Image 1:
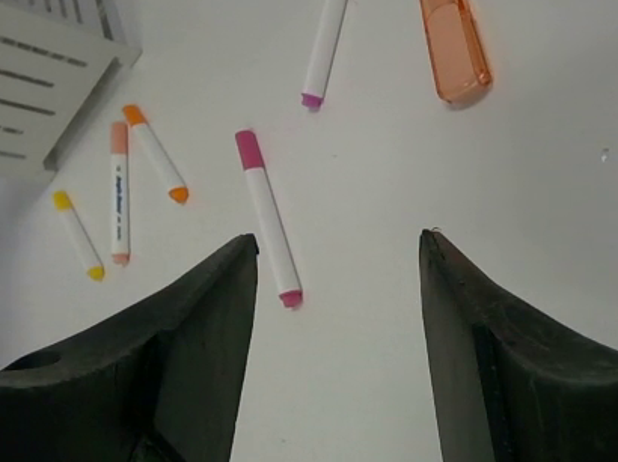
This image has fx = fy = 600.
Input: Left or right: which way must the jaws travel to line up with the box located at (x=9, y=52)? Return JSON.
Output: {"result": "left"}
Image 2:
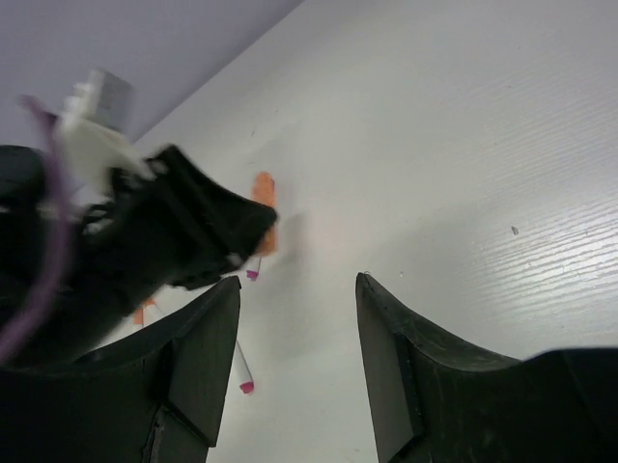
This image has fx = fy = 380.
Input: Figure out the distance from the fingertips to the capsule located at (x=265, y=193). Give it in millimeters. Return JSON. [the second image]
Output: {"result_mm": 301}
